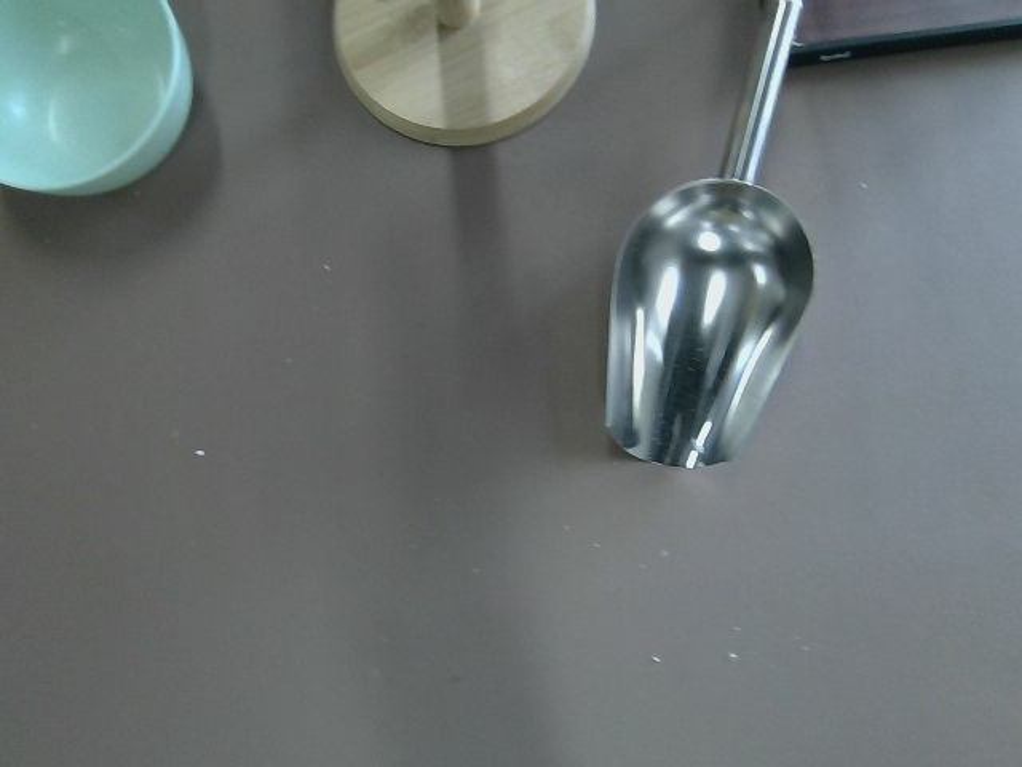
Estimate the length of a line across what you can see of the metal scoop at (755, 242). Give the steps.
True size: about 8.3 cm
Edges: (654, 205), (811, 263)
Size in pixels = sqrt((811 - 654)^2 + (263 - 205)^2) = 167 px
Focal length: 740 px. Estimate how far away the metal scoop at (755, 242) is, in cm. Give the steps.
Depth = focal length * true size / size in pixels = 740 * 8.3 / 167 = 36.8 cm
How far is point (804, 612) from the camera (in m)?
0.386
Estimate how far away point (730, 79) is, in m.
0.415
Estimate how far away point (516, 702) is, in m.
0.391
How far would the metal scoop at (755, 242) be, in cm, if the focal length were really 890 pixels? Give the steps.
Depth = focal length * true size / size in pixels = 890 * 8.3 / 167 = 44.2 cm
